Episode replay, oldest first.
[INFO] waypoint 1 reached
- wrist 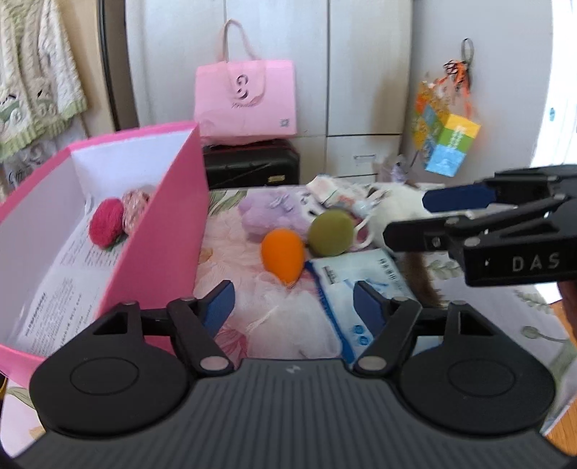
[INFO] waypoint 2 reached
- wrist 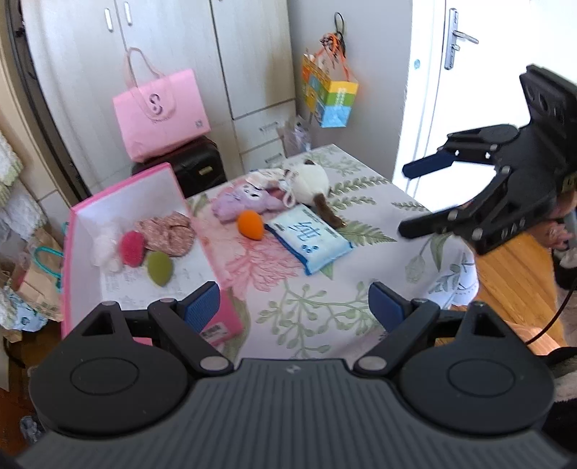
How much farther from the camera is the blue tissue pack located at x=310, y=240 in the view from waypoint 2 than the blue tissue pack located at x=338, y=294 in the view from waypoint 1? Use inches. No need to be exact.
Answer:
8 inches
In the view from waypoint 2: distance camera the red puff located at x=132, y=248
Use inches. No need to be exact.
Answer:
Around 15 inches
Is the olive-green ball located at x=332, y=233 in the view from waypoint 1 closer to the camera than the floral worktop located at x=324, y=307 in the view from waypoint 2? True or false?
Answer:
True
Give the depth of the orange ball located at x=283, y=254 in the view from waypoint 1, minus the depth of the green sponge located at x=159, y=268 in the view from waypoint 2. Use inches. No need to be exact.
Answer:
-5 inches
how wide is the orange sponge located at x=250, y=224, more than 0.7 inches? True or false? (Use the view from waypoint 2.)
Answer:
True
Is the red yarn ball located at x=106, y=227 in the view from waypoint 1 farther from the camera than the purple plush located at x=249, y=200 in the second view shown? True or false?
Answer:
False
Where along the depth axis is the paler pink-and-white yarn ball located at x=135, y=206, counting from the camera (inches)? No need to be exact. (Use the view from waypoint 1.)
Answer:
Around 10 inches
